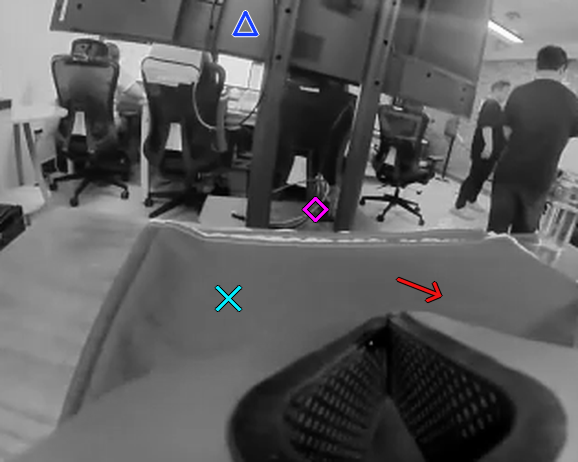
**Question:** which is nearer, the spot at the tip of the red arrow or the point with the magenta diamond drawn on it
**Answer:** the spot at the tip of the red arrow

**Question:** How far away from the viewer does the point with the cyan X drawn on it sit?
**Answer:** approximately 29.3 cm

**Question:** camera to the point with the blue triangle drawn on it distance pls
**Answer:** approximately 52.0 cm

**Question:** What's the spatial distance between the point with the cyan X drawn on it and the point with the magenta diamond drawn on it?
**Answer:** approximately 49.7 cm

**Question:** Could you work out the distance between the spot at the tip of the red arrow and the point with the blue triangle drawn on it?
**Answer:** approximately 64.0 cm

